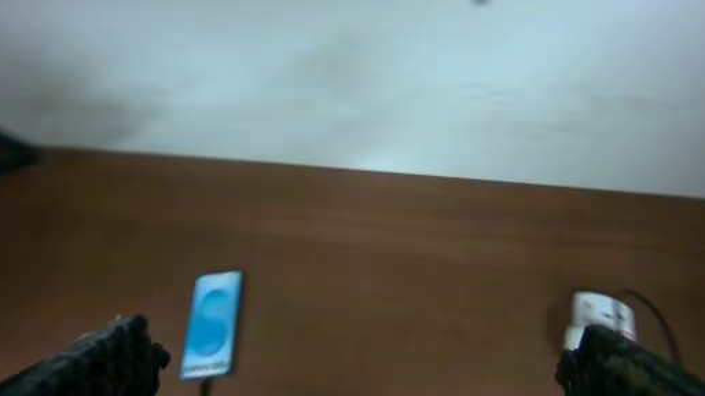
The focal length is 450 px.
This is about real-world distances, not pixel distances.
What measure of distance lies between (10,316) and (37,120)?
1.341ft

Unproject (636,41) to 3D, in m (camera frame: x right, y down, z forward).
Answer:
(0.323, -0.177, 0.485)

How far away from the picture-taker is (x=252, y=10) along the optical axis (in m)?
0.578

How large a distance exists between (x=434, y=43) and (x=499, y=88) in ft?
0.362

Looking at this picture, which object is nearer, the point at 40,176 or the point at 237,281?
the point at 237,281

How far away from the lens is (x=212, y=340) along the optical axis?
66.1 cm

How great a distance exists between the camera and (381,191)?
0.771 metres

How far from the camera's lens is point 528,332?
594mm

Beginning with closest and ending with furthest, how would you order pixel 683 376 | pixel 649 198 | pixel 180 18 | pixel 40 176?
1. pixel 683 376
2. pixel 180 18
3. pixel 649 198
4. pixel 40 176

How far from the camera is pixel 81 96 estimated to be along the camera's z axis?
828mm

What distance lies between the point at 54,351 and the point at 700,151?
0.993m

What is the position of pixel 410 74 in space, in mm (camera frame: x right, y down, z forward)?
(80, -169, 604)

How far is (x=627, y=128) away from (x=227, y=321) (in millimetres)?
630

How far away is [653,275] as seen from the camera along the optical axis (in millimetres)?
608

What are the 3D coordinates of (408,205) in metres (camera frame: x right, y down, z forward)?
(0.095, 0.012, 0.745)

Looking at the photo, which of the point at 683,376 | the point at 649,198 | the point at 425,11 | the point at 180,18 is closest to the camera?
the point at 683,376

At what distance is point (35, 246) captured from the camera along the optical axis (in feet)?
2.754

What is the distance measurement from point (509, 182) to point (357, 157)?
0.852 feet

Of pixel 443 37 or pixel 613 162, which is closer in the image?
pixel 443 37

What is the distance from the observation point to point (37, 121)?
93.9 centimetres

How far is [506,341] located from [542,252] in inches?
5.86

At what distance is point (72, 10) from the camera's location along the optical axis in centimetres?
65.3

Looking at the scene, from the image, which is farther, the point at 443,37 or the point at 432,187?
the point at 432,187
